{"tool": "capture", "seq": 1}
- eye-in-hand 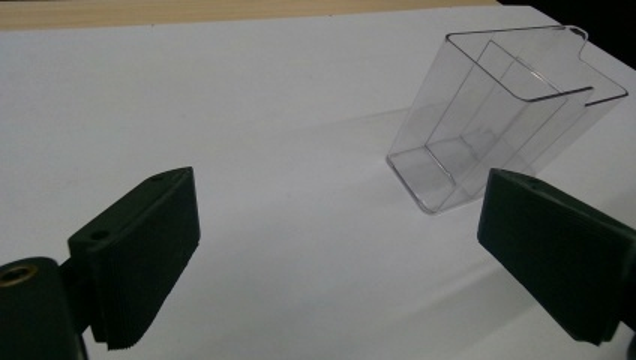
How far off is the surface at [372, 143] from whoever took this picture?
around 10.5 in
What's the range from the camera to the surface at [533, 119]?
around 6.8 in
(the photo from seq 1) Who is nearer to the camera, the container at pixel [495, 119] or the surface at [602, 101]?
the container at pixel [495, 119]
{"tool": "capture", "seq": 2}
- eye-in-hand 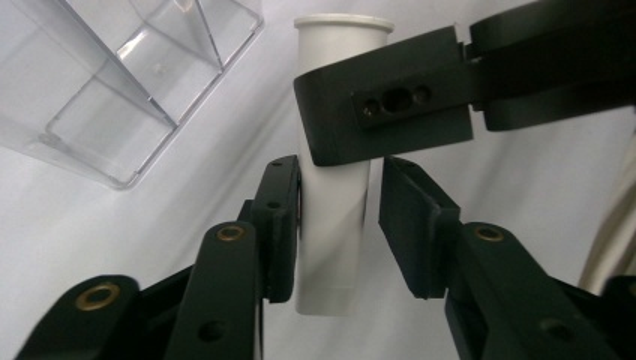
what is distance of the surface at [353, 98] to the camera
around 2.5 in
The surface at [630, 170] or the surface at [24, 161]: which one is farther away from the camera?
the surface at [630, 170]
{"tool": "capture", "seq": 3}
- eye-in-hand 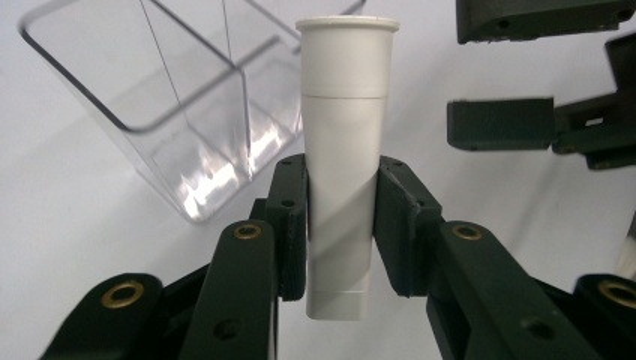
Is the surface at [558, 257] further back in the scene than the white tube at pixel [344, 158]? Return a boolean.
true
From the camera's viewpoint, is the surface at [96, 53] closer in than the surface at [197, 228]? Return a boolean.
true
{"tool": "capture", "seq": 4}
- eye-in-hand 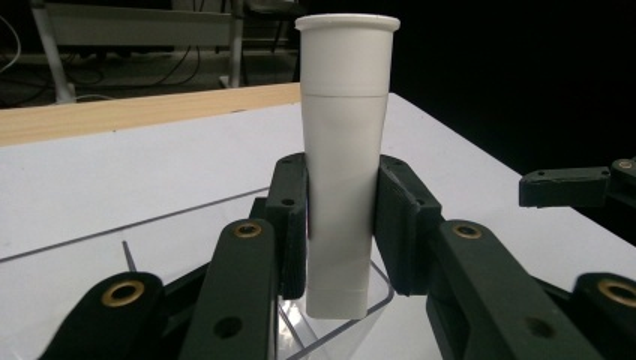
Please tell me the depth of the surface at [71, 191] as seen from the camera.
around 9.5 in
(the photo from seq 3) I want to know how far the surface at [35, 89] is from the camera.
around 8.1 in
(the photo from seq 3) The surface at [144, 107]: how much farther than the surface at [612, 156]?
around 2.8 in
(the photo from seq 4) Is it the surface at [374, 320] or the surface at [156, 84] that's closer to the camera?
the surface at [374, 320]
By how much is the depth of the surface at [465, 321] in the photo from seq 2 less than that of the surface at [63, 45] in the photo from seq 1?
8.1 in
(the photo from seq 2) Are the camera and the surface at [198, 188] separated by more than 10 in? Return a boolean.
false
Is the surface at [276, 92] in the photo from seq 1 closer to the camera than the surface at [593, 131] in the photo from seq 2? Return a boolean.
false
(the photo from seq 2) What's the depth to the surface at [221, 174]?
around 6.8 in
